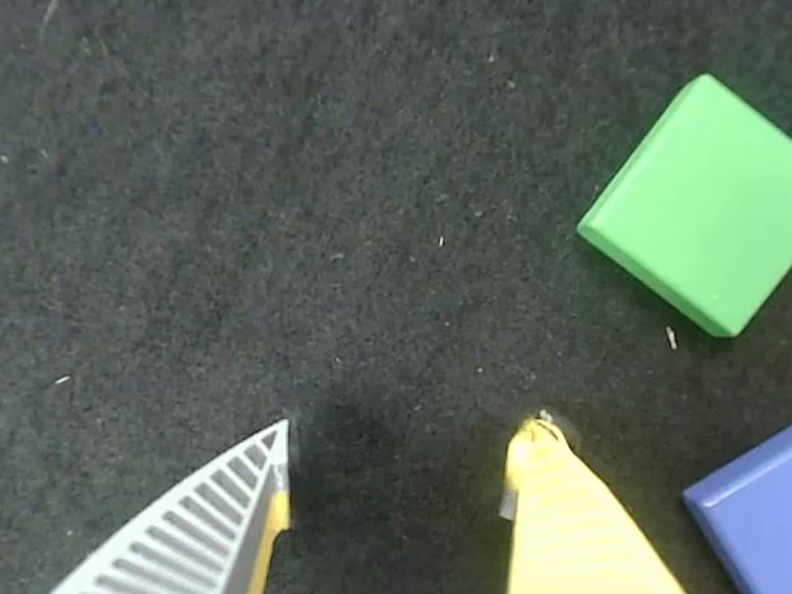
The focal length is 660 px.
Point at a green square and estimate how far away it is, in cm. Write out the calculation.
Location: (702, 204)
Opposite edges: (651, 289), (776, 126)
Size in pixels = sqrt((776 - 651)**2 + (289 - 126)**2) = 205 px
Physical size ~ 3.6 cm
Depth = focal length * physical size / size in pixels = 660 * 3.6 / 205 = 11.6 cm
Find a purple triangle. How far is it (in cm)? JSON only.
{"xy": [767, 510], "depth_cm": 12.6}
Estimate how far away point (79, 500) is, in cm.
13.4
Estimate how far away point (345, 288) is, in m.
0.130
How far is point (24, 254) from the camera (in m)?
0.132
